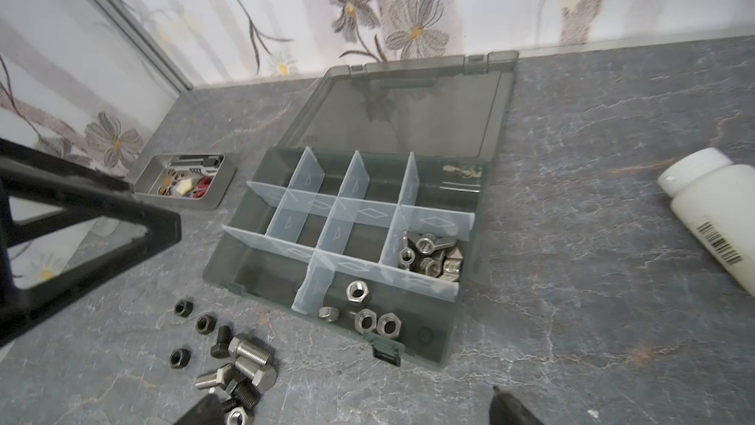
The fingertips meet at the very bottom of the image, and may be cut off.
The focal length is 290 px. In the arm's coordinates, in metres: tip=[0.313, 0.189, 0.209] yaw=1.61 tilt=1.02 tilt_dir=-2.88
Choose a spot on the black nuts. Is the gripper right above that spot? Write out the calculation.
Black nuts: pixel (206, 325)
Spot straight below the gripper: (429, 422)
Offset right in the image ≈ -0.277 m
Offset up in the image ≈ 0.105 m
Image right, in the arm's axes = (cos(yaw), sin(yaw)) = (cos(1.61), sin(1.61)) = (-0.039, 0.999)
Image up, in the arm's axes = (-sin(yaw), cos(yaw)) = (-0.999, -0.039)
Move = offset right · image right + offset up · image up = -0.277 · (-0.039, 0.999) + 0.105 · (-0.999, -0.039) = (-0.094, -0.281) m
Goal = tip + move = (0.313, 0.189) + (-0.094, -0.281) = (0.219, -0.092) m
Distance to move = √((-0.094)² + (-0.281)²) = 0.296 m
Lined up (within 0.02 m)? 0.296 ≥ 0.02, so no
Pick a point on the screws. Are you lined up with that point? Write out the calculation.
Screws: pixel (246, 364)
Spot straight below the gripper: (429, 422)
Offset right in the image ≈ -0.193 m
Offset up in the image ≈ 0.052 m
Image right, in the arm's axes = (cos(yaw), sin(yaw)) = (cos(1.61), sin(1.61)) = (-0.039, 0.999)
Image up, in the arm's axes = (-sin(yaw), cos(yaw)) = (-0.999, -0.039)
Move = offset right · image right + offset up · image up = -0.193 · (-0.039, 0.999) + 0.052 · (-0.999, -0.039) = (-0.044, -0.195) m
Goal = tip + move = (0.313, 0.189) + (-0.044, -0.195) = (0.269, -0.006) m
Distance to move = √((-0.044)² + (-0.195)²) = 0.200 m
Lined up (within 0.02 m)? 0.200 ≥ 0.02, so no
